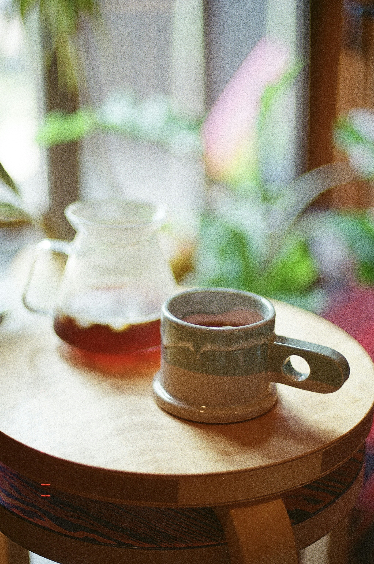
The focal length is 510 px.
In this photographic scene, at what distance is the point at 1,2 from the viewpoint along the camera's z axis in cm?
144

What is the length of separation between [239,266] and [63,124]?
0.67 m

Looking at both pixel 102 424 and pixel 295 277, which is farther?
pixel 295 277

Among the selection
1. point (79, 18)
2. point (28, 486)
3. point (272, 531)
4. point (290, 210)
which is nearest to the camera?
point (272, 531)

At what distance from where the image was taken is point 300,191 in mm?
2434

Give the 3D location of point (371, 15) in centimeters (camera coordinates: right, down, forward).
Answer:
(86, -124, 239)

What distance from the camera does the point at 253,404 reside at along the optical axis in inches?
19.2

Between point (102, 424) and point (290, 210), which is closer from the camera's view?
point (102, 424)

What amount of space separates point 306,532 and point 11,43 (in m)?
1.56

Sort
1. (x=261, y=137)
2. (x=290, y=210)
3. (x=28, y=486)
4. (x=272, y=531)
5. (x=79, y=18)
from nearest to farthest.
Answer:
(x=272, y=531) < (x=28, y=486) < (x=79, y=18) < (x=261, y=137) < (x=290, y=210)

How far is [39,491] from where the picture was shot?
500 millimetres

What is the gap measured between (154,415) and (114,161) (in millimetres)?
1836

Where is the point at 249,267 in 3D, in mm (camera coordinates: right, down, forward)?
(194, -45, 1587)

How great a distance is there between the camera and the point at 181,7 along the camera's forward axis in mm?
2143

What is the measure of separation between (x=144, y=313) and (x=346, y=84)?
90.4 inches

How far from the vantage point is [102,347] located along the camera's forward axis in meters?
0.60

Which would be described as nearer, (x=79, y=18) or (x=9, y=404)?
(x=9, y=404)

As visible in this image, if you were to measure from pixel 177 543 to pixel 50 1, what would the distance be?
3.12ft

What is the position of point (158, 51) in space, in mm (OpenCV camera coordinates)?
(-115, -948, 2107)

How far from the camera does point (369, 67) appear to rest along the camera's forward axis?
246 cm

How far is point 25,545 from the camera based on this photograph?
18.1 inches

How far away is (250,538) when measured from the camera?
0.40m

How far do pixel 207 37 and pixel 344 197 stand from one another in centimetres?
111
